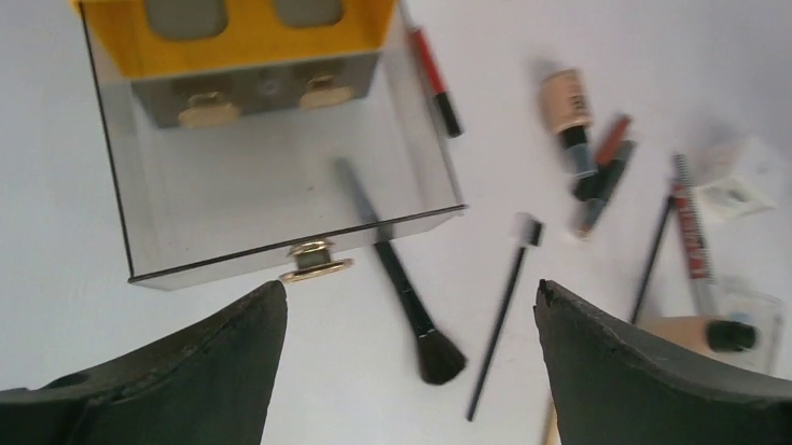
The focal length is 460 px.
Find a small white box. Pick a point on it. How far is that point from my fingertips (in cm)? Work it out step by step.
Where the fingertips would meet: pixel (410, 290), depth ≈ 14.9 cm
Small white box: pixel (744, 170), depth ≈ 42.1 cm
Ahead = object depth − fingertip depth = 42.1 − 14.9 = 27.2 cm
Right of the fingertips ≈ 30.4 cm
Down from the fingertips ≈ -7.6 cm
Total distance = √(ahead² + right² + down²) = √(27.2² + 30.4² + (-7.6)²) = 41.5 cm
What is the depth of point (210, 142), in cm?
35.6
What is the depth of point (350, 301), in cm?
35.7
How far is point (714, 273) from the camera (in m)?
0.447
